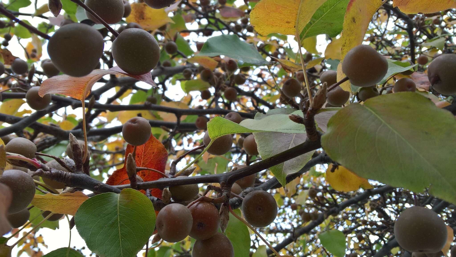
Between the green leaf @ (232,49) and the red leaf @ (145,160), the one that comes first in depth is the red leaf.
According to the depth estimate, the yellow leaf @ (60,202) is 11.9 centimeters from the camera.
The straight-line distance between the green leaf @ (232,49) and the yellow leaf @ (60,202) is 9.6 centimeters.
